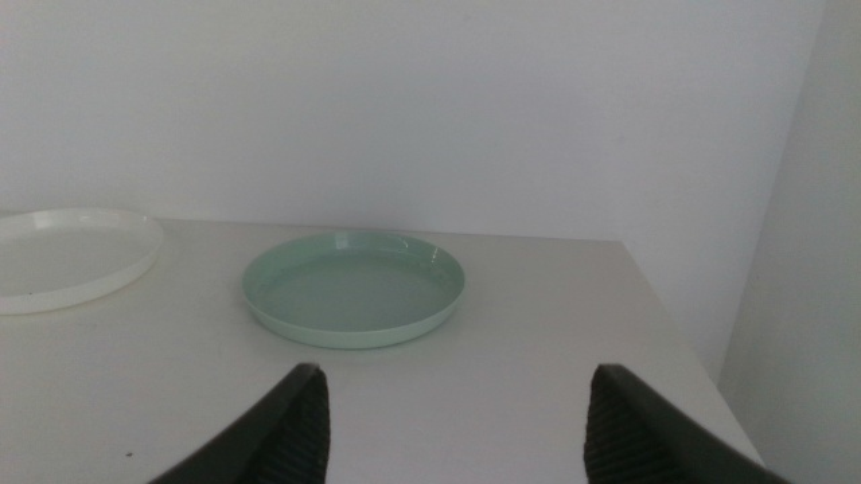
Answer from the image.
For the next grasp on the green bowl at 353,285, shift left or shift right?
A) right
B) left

B)

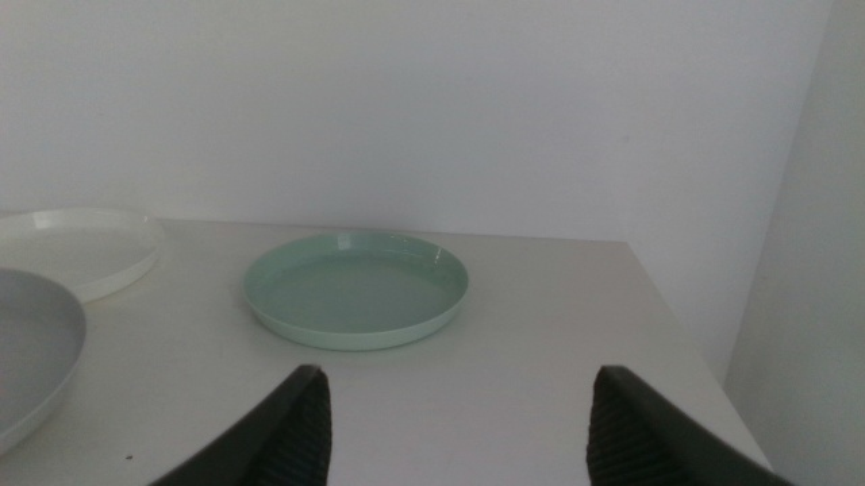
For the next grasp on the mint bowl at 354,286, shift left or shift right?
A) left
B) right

A)

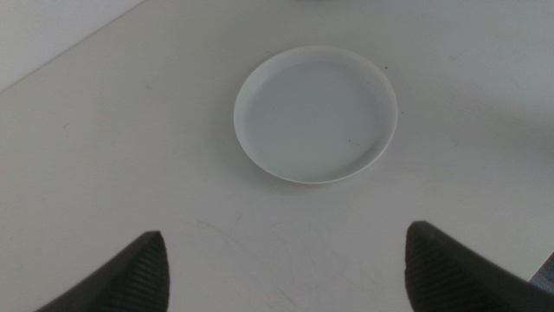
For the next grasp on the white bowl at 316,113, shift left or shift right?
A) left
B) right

B)

